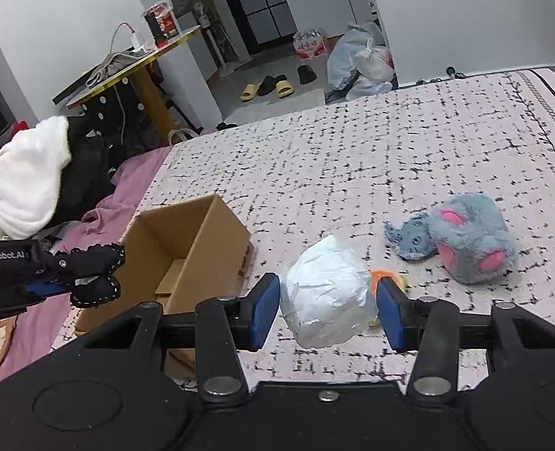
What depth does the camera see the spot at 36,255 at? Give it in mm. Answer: roughly 182 mm
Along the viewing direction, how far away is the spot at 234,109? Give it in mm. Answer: roughly 2311 mm
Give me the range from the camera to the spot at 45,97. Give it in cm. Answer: roughly 150.2 cm
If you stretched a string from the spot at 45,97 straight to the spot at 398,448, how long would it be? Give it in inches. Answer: roughly 80.3 in
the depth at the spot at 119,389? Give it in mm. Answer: roughly 56 mm
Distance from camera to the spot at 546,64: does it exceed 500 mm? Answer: yes
